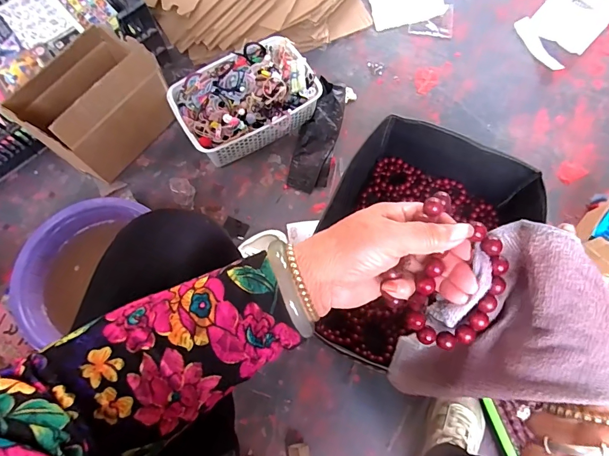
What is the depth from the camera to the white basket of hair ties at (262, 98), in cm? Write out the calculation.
Edges: (184, 132), (310, 66)
Physical size across the line of sight ≈ 30.8 cm
Size in pixels = √((310 − 184)² + (132 − 66)²) = 142 px
Focal length ≈ 390 px
Depth = focal length × physical size ÷ size in pixels = 390 × 30.8 ÷ 142 = 84.6 cm
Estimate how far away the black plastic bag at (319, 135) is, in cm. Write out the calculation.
Edges: (331, 82), (302, 191)
Physical size across the line of sight ≈ 25.3 cm
Size in pixels = √((331 − 302)² + (191 − 82)²) = 113 px
Depth = focal length × physical size ÷ size in pixels = 390 × 25.3 ÷ 113 = 87.3 cm
